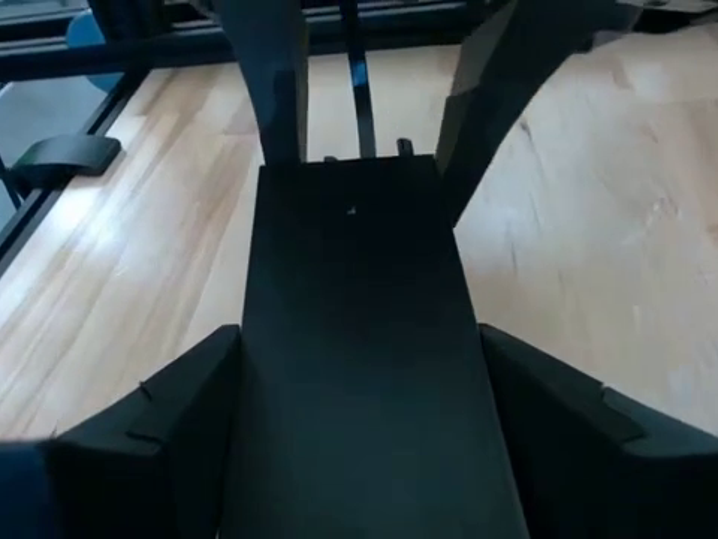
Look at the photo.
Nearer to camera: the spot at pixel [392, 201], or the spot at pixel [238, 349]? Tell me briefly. The spot at pixel [238, 349] is nearer.
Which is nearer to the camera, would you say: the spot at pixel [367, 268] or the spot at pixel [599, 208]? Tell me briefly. The closer one is the spot at pixel [367, 268].
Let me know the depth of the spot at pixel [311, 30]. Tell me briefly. Roughly 29.1 cm from the viewpoint.
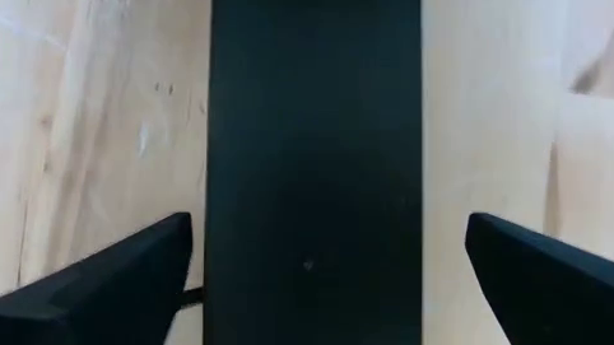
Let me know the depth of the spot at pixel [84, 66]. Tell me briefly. Roughly 14.3 cm from the viewpoint.
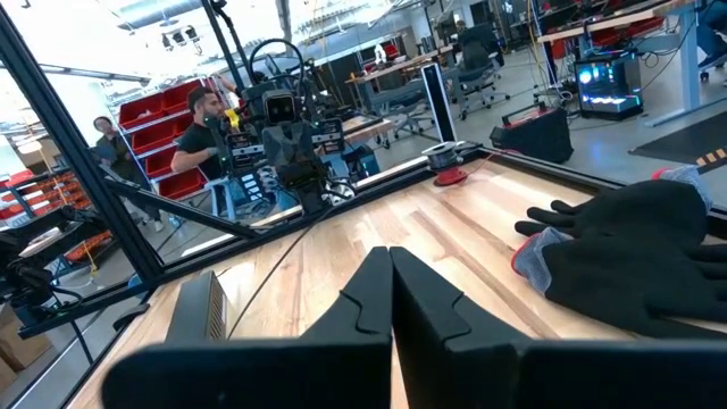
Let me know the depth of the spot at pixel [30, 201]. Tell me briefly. Roughly 403.7 cm from the viewpoint.
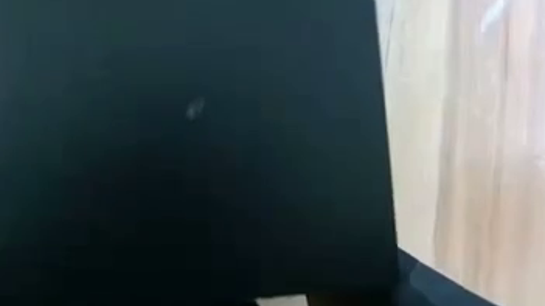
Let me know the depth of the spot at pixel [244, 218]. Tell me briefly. Roughly 5.8 cm from the viewpoint.
